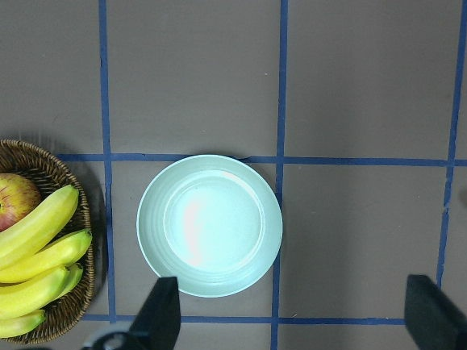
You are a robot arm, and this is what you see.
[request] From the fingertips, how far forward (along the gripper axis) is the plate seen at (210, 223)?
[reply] 0.357 m
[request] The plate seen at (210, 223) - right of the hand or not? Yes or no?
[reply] no
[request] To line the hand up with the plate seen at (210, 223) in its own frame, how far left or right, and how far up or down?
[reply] left 0.095 m; down 0.080 m
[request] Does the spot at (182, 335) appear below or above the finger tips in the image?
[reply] below
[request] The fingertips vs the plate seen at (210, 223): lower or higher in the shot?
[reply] lower
